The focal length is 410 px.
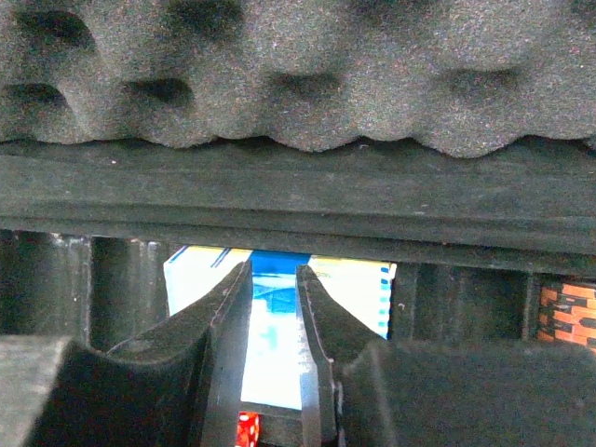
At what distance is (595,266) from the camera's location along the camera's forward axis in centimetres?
13.7

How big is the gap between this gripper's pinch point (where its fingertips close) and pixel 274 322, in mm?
33

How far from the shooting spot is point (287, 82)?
126 mm

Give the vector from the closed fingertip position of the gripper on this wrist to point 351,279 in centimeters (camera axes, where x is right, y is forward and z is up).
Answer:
(3.1, 1.1, -0.4)

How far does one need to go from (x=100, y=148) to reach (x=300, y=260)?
0.092 meters

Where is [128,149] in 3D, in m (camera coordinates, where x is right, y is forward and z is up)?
(-0.067, 0.157, 0.029)

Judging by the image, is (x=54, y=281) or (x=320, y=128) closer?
(x=320, y=128)

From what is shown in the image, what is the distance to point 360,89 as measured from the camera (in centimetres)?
12.0

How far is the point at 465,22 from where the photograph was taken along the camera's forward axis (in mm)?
99

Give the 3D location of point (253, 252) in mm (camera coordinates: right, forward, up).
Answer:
(-19, 170, -12)

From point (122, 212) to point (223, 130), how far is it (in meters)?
0.054

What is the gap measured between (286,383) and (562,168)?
0.433 ft

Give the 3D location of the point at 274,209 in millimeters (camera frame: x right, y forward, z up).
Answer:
(-8, 138, 5)

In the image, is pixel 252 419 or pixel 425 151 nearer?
pixel 425 151

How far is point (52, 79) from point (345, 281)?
0.422ft

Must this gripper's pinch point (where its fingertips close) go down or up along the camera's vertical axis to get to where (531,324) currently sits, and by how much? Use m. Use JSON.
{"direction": "down", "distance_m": 0.020}

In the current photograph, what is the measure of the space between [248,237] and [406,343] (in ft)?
0.426

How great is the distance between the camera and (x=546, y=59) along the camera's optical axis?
0.105 meters

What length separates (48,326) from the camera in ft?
0.687

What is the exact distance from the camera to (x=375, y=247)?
152 millimetres

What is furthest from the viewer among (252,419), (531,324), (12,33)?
(252,419)

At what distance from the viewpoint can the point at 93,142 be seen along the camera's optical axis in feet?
0.527

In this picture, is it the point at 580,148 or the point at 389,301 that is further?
the point at 389,301

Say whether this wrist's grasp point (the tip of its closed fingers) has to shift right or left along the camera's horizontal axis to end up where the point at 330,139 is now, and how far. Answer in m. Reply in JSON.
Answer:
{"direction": "right", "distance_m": 0.020}

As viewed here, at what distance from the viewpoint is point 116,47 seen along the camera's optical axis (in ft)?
0.385

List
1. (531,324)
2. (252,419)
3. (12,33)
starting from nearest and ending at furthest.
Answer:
(12,33)
(531,324)
(252,419)

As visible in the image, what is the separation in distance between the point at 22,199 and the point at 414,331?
0.166m
